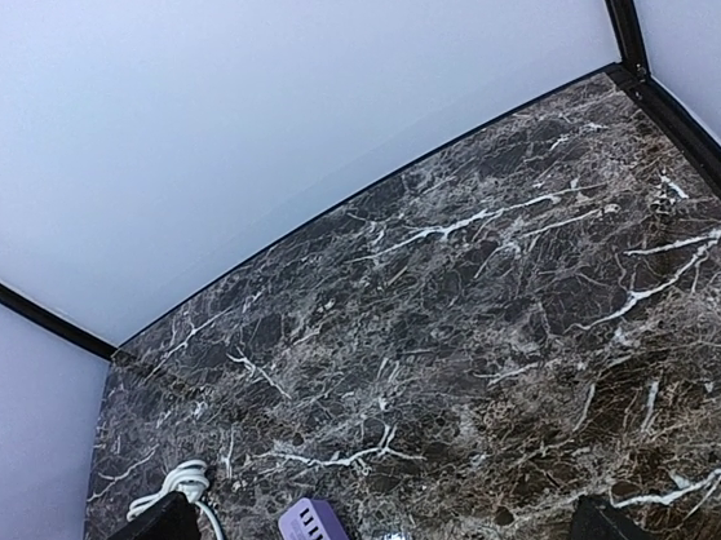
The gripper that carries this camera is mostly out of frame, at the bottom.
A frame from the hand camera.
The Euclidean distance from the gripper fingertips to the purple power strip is 33.2 cm.
